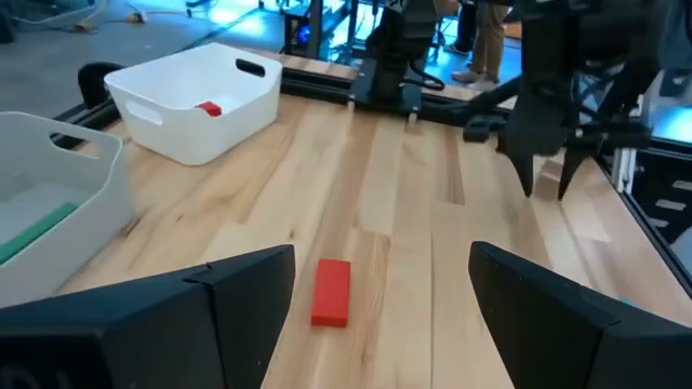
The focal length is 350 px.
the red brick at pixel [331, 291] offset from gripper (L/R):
left: 2.6 centimetres
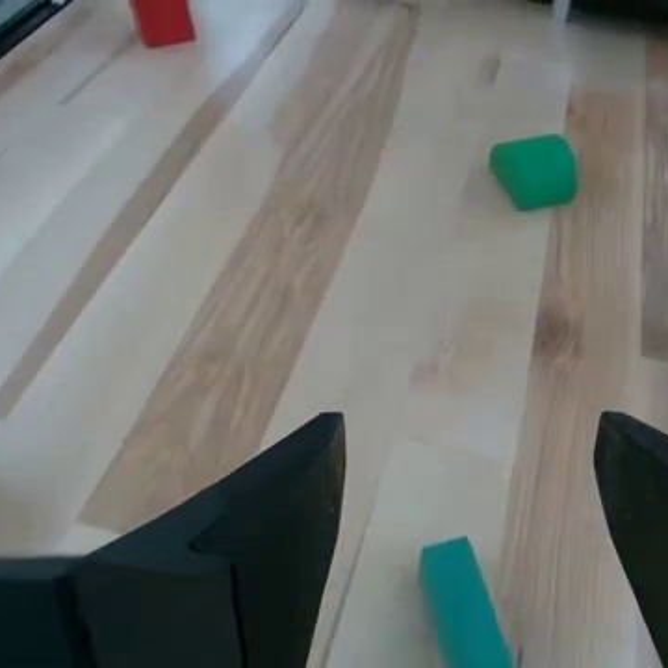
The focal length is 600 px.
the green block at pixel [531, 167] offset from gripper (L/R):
right: 4.5 centimetres
